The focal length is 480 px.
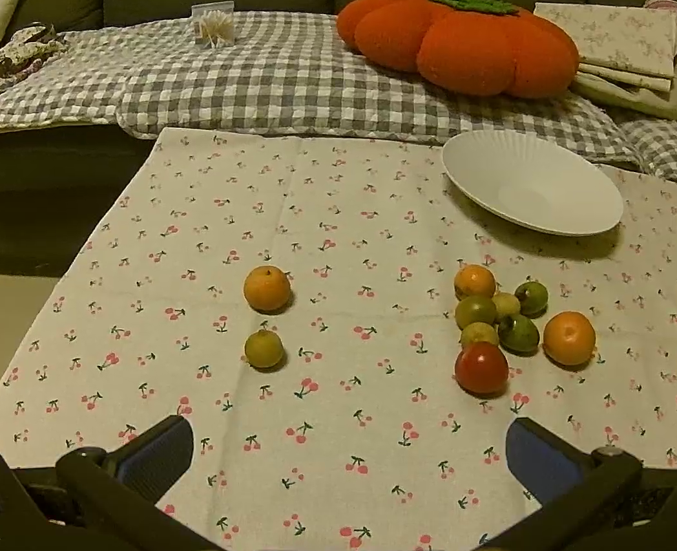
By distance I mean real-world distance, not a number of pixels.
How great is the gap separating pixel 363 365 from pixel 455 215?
21.0 cm

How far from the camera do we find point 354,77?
0.603 m

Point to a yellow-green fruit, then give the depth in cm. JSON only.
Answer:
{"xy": [263, 349], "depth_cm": 32.3}

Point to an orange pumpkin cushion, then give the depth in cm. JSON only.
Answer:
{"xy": [460, 42], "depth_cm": 54.2}

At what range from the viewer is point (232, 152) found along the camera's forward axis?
56.3cm

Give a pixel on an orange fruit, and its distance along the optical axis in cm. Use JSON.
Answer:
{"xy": [266, 288], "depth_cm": 36.1}

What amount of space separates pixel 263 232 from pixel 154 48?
1.878ft

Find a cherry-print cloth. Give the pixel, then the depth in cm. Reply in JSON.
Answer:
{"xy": [356, 236], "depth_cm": 44.9}

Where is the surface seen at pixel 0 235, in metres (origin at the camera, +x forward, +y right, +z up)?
(0.734, -0.628, 0.085)

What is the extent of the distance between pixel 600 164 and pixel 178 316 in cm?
54.7

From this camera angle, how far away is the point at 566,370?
33.7 cm

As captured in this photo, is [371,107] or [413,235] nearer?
[413,235]

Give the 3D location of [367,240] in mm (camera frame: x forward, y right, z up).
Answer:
(445, 26, 33)

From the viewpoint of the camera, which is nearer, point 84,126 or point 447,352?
point 447,352

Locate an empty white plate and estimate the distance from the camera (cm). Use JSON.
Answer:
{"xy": [570, 210], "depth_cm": 49.2}

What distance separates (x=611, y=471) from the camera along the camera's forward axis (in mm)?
79

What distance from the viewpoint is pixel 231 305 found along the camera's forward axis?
37.5 centimetres

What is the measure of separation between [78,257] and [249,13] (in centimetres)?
73.1

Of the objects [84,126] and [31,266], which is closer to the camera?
[84,126]

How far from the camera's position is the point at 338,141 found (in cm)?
58.6

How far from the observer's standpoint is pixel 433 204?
1.590 feet

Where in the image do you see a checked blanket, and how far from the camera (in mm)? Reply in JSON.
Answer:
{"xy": [253, 74], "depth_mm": 594}

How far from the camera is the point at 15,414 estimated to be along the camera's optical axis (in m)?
0.281
